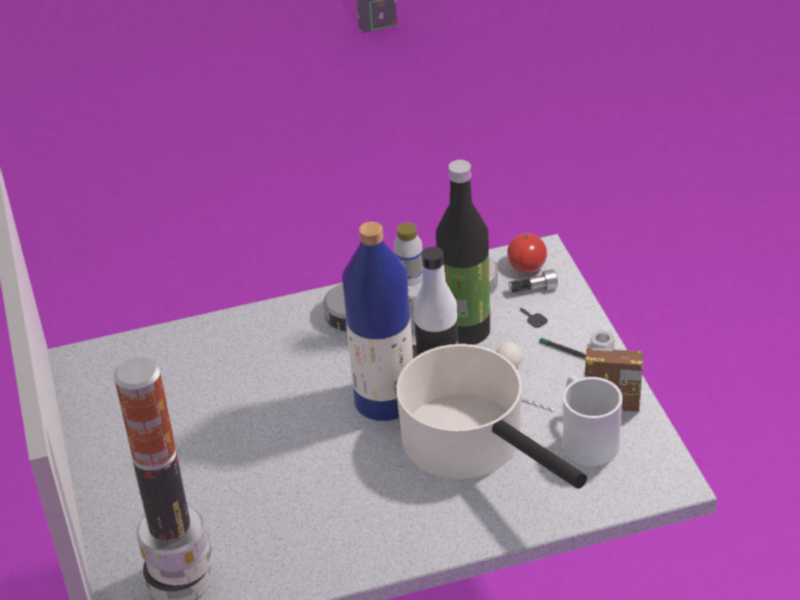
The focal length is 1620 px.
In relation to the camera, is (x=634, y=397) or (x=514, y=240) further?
(x=514, y=240)

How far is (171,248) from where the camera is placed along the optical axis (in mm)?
3757

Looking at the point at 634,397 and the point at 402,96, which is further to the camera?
the point at 402,96

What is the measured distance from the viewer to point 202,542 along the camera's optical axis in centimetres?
201.6

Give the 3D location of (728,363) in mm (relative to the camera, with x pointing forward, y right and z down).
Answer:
(3363, 683, 132)

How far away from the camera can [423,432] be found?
7.085 feet

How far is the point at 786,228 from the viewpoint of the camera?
369.3 centimetres

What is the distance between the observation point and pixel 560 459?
205.4cm

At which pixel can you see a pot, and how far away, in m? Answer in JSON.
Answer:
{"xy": [466, 402], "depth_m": 2.304}

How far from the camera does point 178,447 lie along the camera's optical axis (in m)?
2.271

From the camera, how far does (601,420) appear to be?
2148mm

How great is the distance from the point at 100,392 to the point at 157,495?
0.459 m

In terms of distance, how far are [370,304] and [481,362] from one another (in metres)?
0.212

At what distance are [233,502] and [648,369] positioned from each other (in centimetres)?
139.6

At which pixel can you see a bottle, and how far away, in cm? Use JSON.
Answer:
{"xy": [376, 324], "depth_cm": 217.2}

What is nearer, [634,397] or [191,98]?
[634,397]

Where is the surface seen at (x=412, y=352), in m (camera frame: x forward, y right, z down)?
(2.368, 0.018, 0.077)

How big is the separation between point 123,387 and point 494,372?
625mm

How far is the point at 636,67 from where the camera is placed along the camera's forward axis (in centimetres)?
423.8
